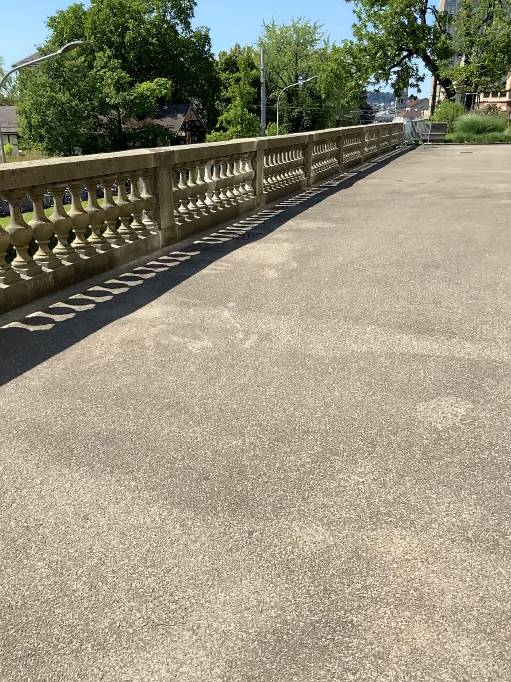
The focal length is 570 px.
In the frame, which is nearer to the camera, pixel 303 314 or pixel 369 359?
pixel 369 359

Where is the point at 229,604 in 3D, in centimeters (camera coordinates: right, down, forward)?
(-8, 87, 183)

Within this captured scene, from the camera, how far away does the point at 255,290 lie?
4.95 m

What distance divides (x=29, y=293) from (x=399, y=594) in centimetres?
402

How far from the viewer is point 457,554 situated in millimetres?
2039

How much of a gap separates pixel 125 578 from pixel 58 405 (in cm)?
137

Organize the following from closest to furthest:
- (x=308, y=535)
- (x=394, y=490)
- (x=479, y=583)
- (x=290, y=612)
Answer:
(x=290, y=612)
(x=479, y=583)
(x=308, y=535)
(x=394, y=490)

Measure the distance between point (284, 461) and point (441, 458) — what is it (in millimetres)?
722

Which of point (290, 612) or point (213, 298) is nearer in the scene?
point (290, 612)

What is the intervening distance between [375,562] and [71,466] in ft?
4.46

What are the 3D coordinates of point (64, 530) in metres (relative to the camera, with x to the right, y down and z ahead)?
(-0.72, 0.74, 2.13)

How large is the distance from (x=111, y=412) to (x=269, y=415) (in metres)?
0.82

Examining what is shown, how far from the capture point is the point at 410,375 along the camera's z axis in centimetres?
341

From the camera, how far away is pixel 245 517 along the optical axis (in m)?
2.22

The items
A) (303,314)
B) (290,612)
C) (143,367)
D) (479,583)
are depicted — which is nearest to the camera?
(290,612)

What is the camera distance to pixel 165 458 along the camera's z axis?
2598 mm

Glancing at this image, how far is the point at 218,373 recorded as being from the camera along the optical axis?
11.3 feet

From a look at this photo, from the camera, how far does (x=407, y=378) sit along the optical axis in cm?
337

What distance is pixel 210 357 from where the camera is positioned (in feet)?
12.0

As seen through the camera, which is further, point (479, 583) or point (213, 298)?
point (213, 298)

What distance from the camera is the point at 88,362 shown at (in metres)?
3.57

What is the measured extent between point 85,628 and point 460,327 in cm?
324

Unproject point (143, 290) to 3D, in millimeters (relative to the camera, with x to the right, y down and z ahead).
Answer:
(-970, -377, 4973)
